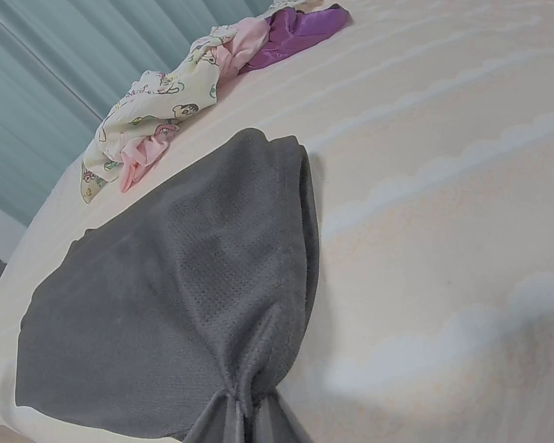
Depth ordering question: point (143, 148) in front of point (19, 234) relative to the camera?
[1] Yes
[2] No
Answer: 1
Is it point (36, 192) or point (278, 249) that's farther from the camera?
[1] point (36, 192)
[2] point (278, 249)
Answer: 1
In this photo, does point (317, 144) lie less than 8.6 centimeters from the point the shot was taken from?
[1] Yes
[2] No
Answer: 2
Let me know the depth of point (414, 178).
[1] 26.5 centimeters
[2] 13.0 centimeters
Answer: 2
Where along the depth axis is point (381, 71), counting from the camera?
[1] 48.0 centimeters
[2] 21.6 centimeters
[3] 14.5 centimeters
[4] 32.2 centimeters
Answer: 2
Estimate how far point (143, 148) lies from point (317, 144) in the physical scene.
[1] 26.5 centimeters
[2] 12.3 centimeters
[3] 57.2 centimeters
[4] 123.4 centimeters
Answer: 1
